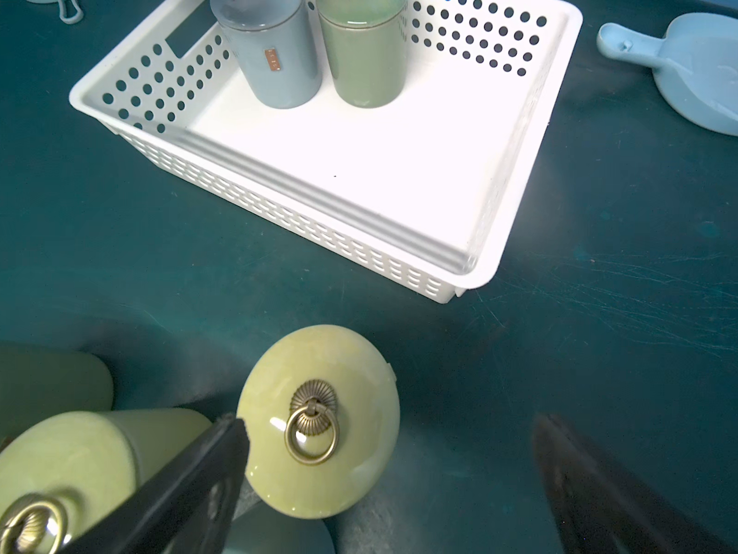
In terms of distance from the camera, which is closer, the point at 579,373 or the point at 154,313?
the point at 579,373

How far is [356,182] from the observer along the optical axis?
30.4 cm

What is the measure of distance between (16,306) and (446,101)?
17.29 inches

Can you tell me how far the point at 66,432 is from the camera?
0.158 meters

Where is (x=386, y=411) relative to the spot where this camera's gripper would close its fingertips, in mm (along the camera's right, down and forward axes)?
(4, 16, 63)

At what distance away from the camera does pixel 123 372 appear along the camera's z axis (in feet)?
0.848

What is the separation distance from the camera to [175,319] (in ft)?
0.887

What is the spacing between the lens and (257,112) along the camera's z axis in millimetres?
339

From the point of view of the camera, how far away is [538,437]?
0.095 m

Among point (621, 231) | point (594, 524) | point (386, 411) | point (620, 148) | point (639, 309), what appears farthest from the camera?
point (620, 148)

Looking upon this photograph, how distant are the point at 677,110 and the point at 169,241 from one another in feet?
1.727

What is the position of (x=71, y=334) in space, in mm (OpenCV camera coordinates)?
(-245, 44, 271)

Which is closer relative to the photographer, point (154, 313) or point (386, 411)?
point (386, 411)

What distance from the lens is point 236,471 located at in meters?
0.096

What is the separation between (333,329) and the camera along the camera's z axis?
0.562 ft

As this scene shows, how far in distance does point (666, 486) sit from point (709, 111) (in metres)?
0.323

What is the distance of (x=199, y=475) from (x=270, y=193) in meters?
0.176

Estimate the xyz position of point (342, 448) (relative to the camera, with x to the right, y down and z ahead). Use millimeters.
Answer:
(-12, 76, 151)

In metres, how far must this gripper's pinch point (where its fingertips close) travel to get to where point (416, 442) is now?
0.151

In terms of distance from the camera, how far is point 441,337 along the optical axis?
0.253 metres

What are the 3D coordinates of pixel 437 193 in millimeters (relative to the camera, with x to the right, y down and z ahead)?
(67, -76, 295)

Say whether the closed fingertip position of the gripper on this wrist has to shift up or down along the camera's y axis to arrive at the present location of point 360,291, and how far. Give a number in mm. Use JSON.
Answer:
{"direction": "up", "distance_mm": 36}

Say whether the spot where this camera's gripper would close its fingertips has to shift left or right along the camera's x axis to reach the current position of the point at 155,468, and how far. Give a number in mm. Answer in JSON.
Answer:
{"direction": "left", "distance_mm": 112}

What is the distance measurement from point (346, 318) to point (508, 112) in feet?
0.871

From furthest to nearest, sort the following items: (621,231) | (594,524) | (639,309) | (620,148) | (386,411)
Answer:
(620,148), (621,231), (639,309), (386,411), (594,524)

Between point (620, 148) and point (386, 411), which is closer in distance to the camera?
point (386, 411)

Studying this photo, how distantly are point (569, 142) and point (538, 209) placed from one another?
88 mm
